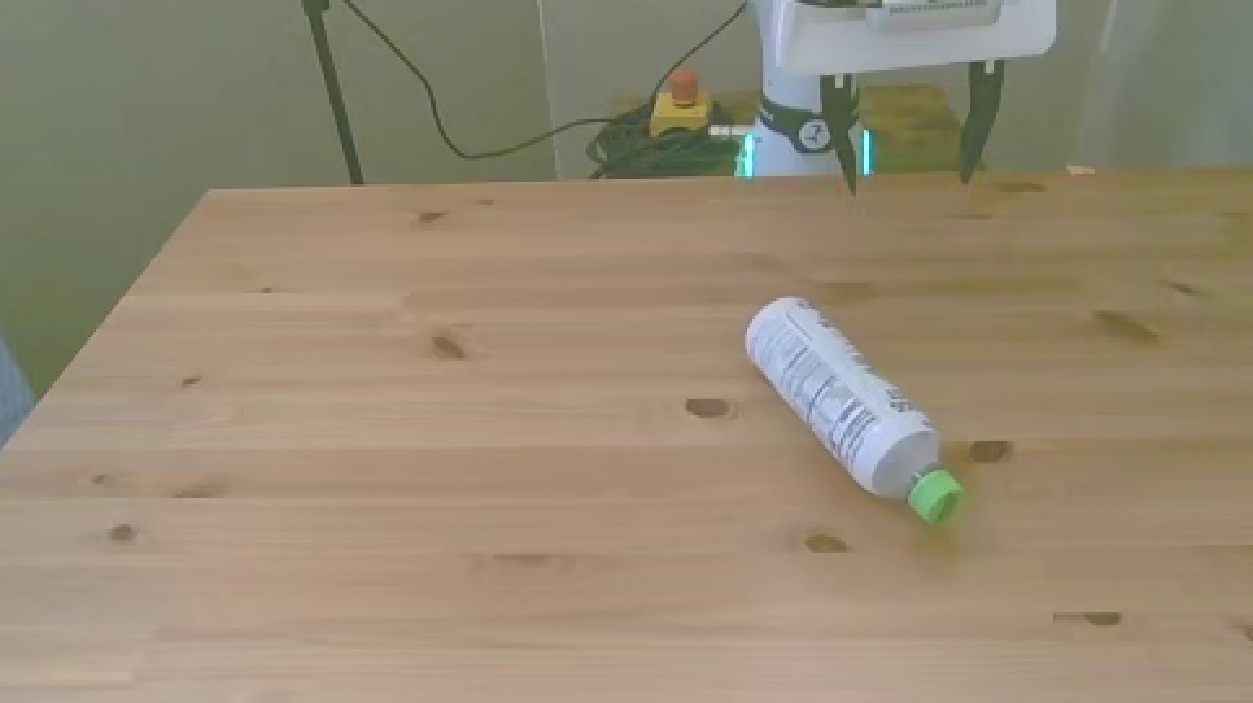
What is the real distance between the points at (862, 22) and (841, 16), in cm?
1.5
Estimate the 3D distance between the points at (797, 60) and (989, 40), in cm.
13.4
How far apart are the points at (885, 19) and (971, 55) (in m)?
0.068
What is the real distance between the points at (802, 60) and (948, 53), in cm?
10.2
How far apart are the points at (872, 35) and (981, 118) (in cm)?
10.9
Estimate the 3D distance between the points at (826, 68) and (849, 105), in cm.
3.6
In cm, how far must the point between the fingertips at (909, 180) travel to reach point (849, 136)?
6.6
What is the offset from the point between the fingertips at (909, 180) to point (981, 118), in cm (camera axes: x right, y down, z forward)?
4.5, -4.3, -3.4
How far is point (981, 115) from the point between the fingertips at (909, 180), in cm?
7.2
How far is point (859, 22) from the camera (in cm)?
70.0
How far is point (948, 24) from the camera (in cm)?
70.2
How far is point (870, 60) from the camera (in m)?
0.713
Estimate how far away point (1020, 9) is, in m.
0.697
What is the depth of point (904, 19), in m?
0.700
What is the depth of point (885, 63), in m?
0.714
